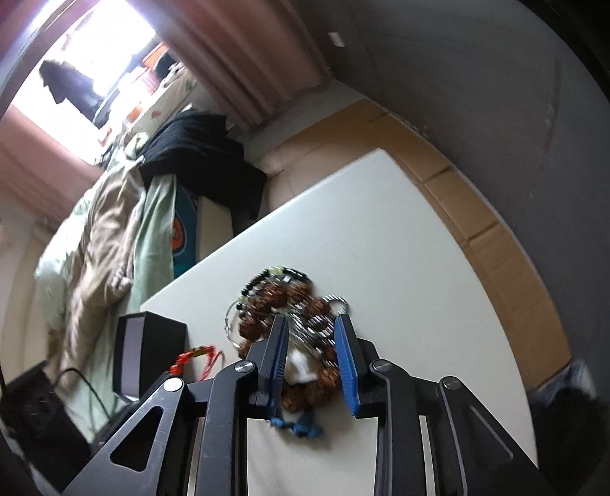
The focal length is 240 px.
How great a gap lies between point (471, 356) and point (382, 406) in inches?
3.62

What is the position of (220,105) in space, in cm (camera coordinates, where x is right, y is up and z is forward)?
(-52.6, 93.6, 110.2)

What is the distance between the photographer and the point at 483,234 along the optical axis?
514mm

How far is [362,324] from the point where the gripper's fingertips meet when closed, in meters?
0.050

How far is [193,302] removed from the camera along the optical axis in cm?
26.3

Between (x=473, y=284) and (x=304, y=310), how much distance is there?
0.391ft

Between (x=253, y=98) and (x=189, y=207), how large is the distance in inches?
37.21

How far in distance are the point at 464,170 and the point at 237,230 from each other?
2.856 ft

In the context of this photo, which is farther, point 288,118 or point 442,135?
point 288,118

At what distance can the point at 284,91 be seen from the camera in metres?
1.170

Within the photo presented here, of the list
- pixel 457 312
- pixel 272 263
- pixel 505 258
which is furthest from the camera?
pixel 505 258

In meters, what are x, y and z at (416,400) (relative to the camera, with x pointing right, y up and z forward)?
(0.037, -0.047, 0.064)

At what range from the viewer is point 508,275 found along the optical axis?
44.4 centimetres

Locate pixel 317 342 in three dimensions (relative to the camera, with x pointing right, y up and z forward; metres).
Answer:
(0.006, -0.053, 0.151)

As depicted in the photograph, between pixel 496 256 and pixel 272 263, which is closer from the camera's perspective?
pixel 272 263

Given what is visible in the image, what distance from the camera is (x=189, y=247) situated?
597 millimetres

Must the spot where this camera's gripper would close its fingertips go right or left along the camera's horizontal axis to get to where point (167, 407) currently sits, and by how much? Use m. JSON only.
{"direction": "left", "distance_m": 0.045}

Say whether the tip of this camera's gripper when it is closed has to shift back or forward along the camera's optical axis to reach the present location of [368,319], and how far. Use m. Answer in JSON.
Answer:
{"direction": "forward", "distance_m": 0.031}

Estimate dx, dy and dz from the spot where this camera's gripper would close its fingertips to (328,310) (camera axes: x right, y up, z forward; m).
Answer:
(0.013, 0.003, 0.032)

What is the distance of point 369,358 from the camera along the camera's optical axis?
0.278ft

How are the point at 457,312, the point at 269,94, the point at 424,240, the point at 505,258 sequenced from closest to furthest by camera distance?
the point at 457,312, the point at 424,240, the point at 505,258, the point at 269,94

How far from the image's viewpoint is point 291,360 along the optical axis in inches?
5.89

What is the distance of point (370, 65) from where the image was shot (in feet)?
2.227

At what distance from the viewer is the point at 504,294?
1.430 feet

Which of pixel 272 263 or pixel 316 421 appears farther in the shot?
pixel 272 263

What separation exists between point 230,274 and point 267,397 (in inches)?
7.63

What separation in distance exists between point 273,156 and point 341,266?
1092 millimetres
